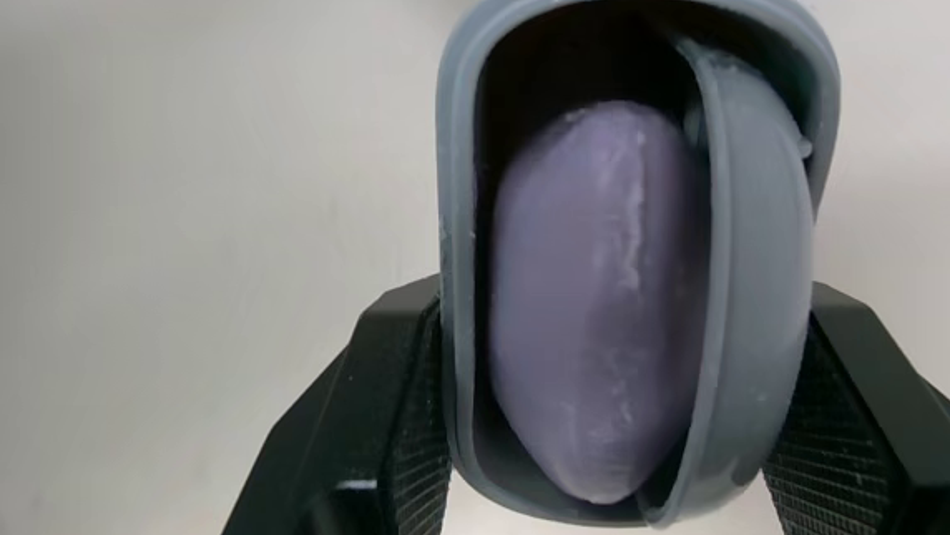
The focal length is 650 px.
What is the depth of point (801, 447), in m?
0.070
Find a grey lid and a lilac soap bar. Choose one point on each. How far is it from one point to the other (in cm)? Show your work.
Grey lid: pixel (754, 291), depth ≈ 5.8 cm
Lilac soap bar: pixel (583, 291), depth ≈ 5.9 cm
Difference across the image ≈ 1.5 cm
Depth difference = 5.9 - 5.8 = 0.1 cm
Straight-line distance = √(difference across the image² + depth difference²) = √(1.5² + 0.1²) = 1.5 cm
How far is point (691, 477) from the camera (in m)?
0.064
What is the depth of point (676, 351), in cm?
6.1
